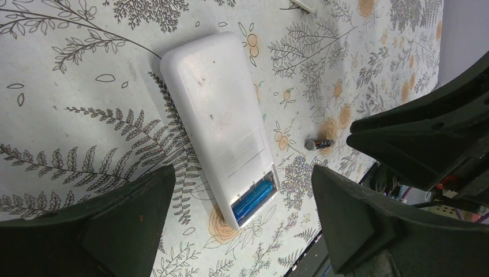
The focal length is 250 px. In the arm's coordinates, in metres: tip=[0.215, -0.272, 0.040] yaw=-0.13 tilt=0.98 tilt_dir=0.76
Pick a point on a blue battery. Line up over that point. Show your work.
Blue battery: at (257, 195)
Where the gripper would land: (226, 167)
Offset right in the image ≈ 0.035 m
Offset up in the image ≈ -0.031 m
Image right, in the arm's axes = (cos(yaw), sin(yaw)) = (cos(-0.13), sin(-0.13)) = (0.992, -0.130)
Image up, in the arm's axes = (-sin(yaw), cos(yaw)) = (0.130, 0.992)
Move = offset right × image right + offset up × image up = 0.035 × (0.992, -0.130) + (-0.031) × (0.130, 0.992) = (0.031, -0.035) m
Goal = tip + move = (0.215, -0.272) + (0.031, -0.035) = (0.246, -0.307) m
Distance to move = √(0.031² + (-0.035)²) = 0.047 m
Lined up to begin with (within 0.02 m)? 0.047 ≥ 0.02, so no
